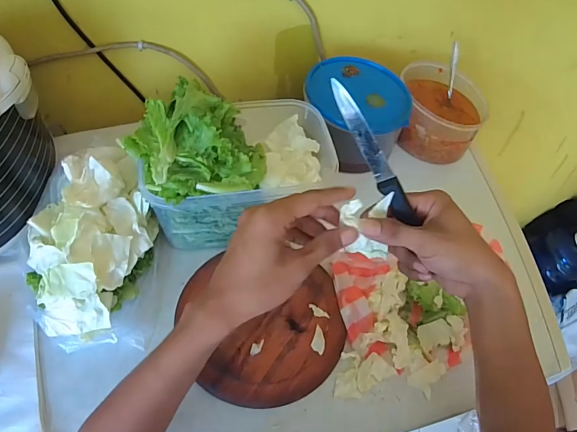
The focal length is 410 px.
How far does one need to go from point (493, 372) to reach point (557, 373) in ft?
0.77

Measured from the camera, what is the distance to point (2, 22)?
0.44m

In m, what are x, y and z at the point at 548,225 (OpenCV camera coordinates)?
(0.964, 0.028, 1.295)

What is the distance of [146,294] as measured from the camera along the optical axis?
1.478 feet

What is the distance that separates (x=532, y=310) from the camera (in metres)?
0.50

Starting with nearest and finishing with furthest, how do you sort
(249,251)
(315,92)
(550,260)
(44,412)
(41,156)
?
(249,251)
(44,412)
(41,156)
(315,92)
(550,260)

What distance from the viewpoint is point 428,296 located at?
1.512 ft

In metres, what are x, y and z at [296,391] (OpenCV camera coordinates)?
(0.010, 0.187, 0.408)

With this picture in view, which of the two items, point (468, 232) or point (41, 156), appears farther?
point (41, 156)

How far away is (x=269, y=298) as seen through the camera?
1.010 feet

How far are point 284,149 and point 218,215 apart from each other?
0.398ft

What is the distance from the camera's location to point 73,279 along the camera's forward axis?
37.0 cm

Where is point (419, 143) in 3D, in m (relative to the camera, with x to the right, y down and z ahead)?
(0.199, -0.110, 0.591)

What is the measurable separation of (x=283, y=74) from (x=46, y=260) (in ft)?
1.58

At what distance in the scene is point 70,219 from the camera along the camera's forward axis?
1.244 feet

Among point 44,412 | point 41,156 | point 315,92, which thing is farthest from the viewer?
point 315,92

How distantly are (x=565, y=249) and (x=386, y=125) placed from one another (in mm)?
1156

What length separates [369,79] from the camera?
1.823 ft

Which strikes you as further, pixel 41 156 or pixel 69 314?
pixel 41 156

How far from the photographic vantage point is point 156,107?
1.316ft

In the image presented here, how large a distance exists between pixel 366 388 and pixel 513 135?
806 mm

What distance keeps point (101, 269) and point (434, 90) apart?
1.860ft
